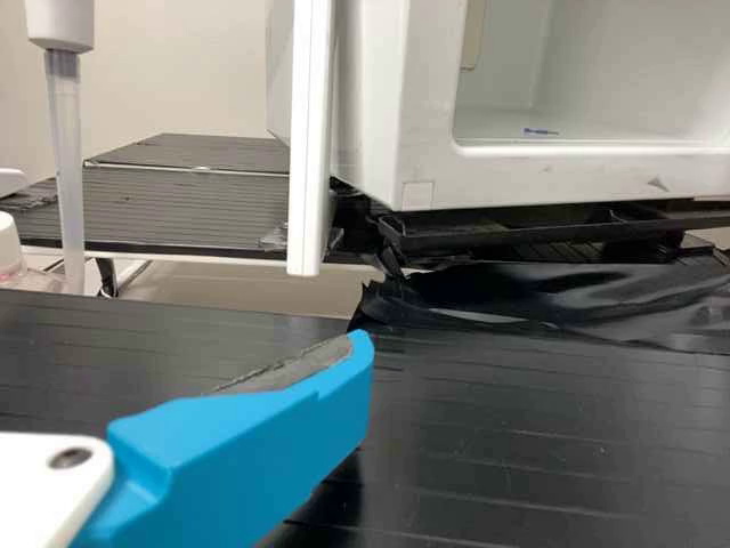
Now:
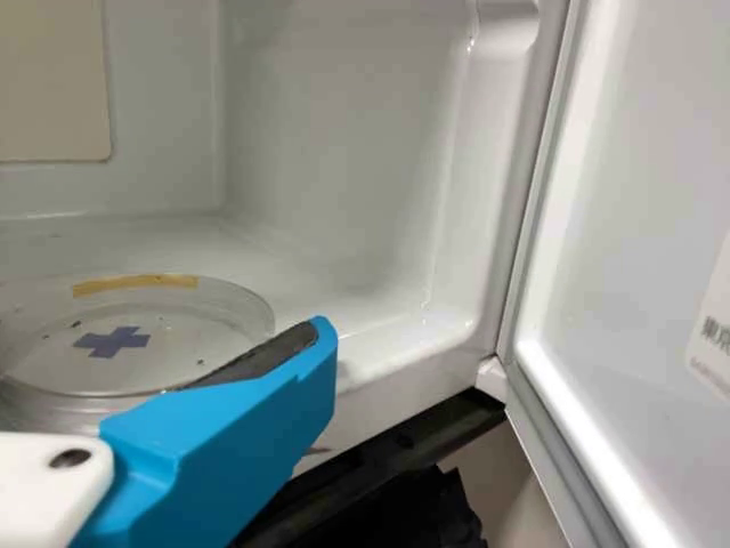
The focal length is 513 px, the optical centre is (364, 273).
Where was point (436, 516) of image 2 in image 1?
[693, 256]
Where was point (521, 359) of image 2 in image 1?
out of view
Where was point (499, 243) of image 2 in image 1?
out of view
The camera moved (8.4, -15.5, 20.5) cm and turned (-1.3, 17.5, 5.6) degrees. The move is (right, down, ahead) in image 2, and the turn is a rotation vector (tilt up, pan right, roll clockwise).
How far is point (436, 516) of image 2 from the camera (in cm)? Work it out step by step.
Match in image 1: (693, 256)
Lens distortion: small
Without the rotation = (693, 256) rotated by (1.3, -17.5, -5.6) degrees = (500, 226)
Disparity in y = 226 - 516 = -290 px
Pixels from centre = 226 - 273 = -47 px
Depth = (focal length * move down - pixels from centre * move ahead) / disparity = (513 * (-15.5) - (-47) * 20.5) / (-290) = (-7951.5 - (-963.5)) / (-290) = -6988 / (-290) = 24.1 cm
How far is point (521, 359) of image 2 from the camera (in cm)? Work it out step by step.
Match in image 1: out of view, so can't triangulate
Depth ≈ 24.0 cm
